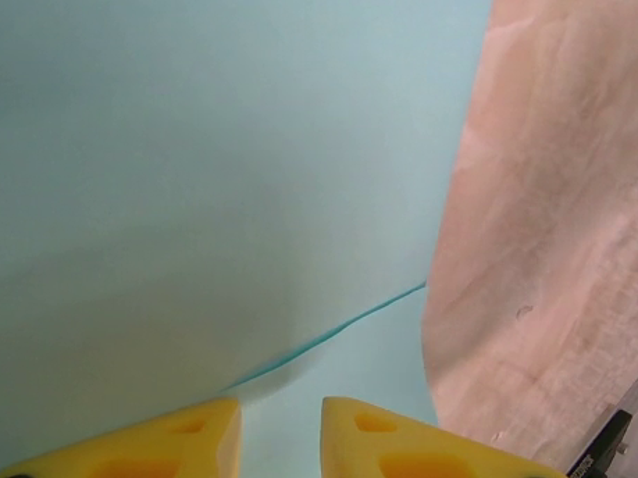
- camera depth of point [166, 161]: 6.4 cm
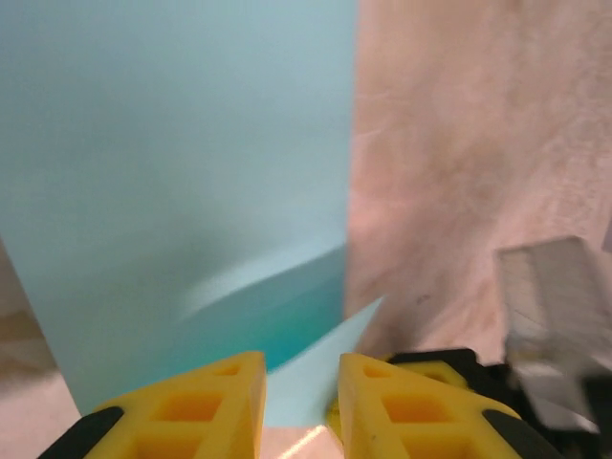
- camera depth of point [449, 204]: 19.2 cm
